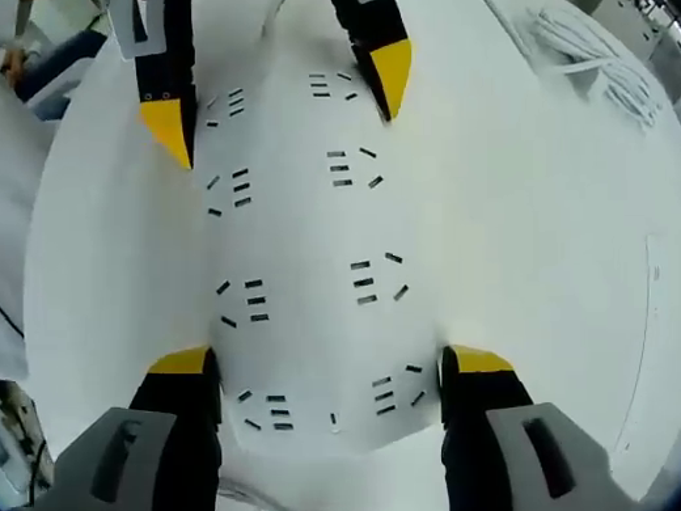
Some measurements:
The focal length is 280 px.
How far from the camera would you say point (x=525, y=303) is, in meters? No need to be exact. It's 0.13 m away.
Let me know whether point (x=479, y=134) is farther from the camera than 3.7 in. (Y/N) Y.
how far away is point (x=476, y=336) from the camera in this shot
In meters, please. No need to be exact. Close to 0.12 m.
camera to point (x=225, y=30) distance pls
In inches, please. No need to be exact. Close to 6 in.
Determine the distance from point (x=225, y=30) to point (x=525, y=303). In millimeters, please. That's roughly 270 mm.
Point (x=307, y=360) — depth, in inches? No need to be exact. Looks like 4 in.
